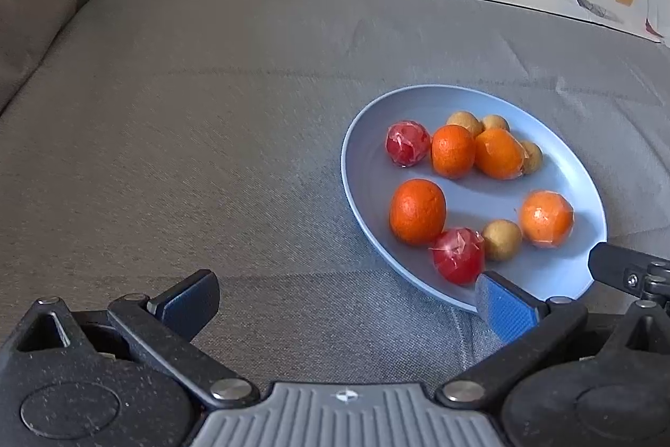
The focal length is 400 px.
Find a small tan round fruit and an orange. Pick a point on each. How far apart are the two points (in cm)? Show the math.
Small tan round fruit: pixel (500, 236), depth ≈ 22.7 cm
Orange: pixel (418, 204), depth ≈ 21.8 cm
Difference in the image plane ≈ 5.7 cm
Depth difference = 22.7 - 21.8 = 0.9 cm
Total distance = √(difference in the image plane² + depth difference²) = √(5.7² + 0.9²) = 5.8 cm
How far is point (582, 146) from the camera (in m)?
0.339
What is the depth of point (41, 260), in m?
0.181
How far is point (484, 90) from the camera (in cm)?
36.5
